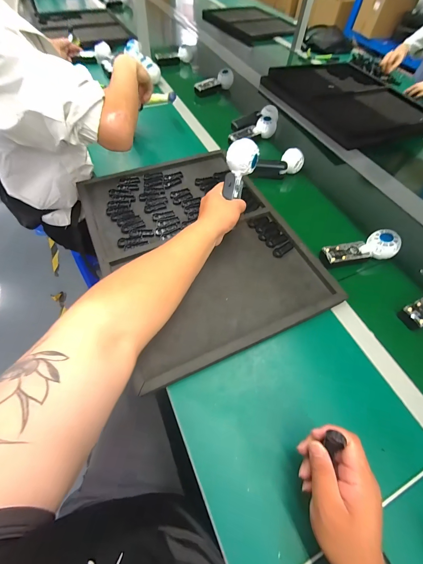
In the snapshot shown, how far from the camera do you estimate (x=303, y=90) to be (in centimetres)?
101.3

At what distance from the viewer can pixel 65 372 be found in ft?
0.697

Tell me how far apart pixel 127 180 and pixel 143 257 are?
1.318 feet

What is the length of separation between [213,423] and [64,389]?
25.6 centimetres

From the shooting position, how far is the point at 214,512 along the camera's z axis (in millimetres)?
323

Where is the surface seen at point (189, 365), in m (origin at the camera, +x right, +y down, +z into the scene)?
(-0.037, 0.138, 0.401)

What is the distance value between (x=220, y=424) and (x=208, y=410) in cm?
2.8

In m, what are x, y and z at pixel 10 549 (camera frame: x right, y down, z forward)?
(-0.108, 0.144, 0.130)

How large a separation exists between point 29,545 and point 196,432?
26.0 centimetres

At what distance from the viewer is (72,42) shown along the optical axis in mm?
1003

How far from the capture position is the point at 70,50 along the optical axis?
100.8 cm

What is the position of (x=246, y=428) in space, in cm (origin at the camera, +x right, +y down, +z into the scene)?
(5.4, 22.8, 37.7)

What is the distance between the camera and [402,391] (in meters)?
0.415

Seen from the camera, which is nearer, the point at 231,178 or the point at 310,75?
the point at 231,178

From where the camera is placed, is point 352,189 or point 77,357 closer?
point 77,357

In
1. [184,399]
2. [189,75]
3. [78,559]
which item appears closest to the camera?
[78,559]

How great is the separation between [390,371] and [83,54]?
1.568 meters

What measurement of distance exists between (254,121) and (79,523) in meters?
0.993

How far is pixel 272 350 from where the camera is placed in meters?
0.437

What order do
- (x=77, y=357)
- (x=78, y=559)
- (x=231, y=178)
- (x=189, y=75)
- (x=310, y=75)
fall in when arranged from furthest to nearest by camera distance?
(x=189, y=75), (x=310, y=75), (x=231, y=178), (x=77, y=357), (x=78, y=559)

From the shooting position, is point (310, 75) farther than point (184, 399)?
Yes

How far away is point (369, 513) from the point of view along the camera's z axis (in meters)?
0.254

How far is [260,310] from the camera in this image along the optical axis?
471 mm
